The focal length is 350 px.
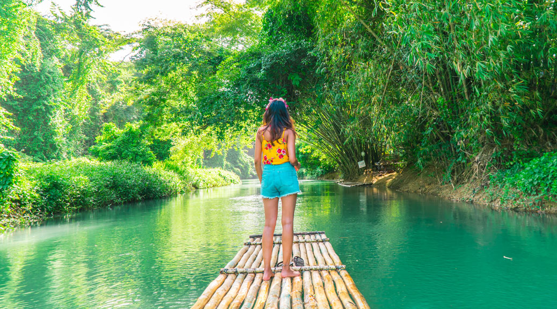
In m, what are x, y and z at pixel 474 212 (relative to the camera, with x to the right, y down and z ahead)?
(3.85, 1.15, 6.86)

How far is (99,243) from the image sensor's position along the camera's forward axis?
5.22 meters

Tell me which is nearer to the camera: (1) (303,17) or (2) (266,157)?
(2) (266,157)

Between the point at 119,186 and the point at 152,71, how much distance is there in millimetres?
4901

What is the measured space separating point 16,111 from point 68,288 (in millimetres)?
22981

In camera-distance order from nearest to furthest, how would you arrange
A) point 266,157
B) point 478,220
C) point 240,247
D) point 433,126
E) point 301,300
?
point 301,300 < point 266,157 < point 240,247 < point 478,220 < point 433,126

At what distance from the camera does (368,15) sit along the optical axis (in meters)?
8.11

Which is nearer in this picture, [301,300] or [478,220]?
[301,300]

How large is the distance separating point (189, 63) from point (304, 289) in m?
12.6

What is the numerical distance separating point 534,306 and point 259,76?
9515mm

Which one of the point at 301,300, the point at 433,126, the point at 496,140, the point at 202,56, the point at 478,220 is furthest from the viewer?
the point at 202,56

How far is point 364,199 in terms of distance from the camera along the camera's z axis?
10211 mm

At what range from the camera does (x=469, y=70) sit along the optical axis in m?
5.74

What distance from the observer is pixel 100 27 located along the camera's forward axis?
976 inches

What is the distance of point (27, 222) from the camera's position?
7406 mm

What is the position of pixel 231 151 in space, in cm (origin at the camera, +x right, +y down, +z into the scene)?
(-767, -48, 5694)

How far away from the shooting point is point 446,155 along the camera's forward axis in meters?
9.91

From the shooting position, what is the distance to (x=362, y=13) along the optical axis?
8.09 m

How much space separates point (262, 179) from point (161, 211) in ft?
23.0

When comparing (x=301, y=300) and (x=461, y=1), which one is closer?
(x=301, y=300)

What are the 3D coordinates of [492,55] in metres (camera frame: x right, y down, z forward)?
(3.24, -1.50, 5.28)

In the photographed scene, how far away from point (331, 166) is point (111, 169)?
2089 cm

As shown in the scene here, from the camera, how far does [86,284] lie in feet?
10.8
